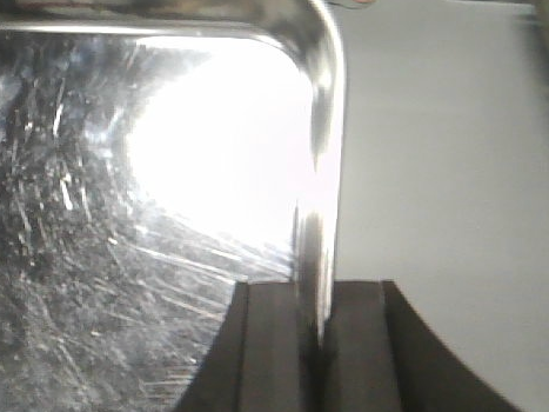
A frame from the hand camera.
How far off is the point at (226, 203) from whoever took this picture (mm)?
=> 177 mm
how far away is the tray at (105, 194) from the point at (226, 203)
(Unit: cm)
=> 3.7 cm
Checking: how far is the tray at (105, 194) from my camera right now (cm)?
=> 18.1 cm
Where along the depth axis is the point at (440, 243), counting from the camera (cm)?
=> 143.3 cm
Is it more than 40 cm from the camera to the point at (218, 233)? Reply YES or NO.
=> NO
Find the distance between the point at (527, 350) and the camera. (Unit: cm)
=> 123.1 cm
